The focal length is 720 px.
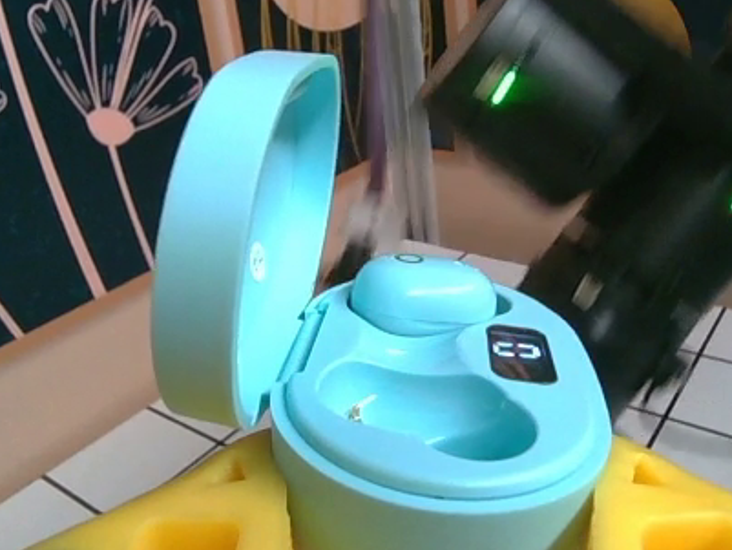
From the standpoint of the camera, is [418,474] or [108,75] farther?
[108,75]

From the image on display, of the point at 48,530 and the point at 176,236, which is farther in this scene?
the point at 48,530

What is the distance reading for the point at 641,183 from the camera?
9.13 inches

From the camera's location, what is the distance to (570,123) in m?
0.210

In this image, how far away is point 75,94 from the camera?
574 millimetres

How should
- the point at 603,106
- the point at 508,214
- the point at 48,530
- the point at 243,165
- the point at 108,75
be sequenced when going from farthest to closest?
the point at 508,214
the point at 108,75
the point at 48,530
the point at 603,106
the point at 243,165

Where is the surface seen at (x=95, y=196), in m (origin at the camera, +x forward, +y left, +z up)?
(0.608, 0.222, 0.066)

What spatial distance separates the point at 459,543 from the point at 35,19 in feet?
1.875

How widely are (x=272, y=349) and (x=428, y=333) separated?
21 millimetres

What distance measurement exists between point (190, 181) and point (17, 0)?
0.547 meters

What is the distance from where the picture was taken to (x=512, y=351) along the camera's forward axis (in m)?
0.092

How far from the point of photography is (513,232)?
34.92 inches

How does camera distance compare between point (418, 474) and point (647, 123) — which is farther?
point (647, 123)

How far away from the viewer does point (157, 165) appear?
647mm

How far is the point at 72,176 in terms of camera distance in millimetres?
586

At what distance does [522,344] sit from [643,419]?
1.731 ft

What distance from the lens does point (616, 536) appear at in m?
0.068

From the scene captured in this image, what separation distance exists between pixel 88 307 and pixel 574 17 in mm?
519

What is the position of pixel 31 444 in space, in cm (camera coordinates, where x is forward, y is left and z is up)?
(60.8, 26.7, -13.5)

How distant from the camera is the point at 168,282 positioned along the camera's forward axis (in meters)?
0.071

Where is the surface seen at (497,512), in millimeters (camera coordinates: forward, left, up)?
(69, -13, -22)

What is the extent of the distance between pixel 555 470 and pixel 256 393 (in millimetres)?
37

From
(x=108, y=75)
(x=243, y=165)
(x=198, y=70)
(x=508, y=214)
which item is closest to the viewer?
(x=243, y=165)
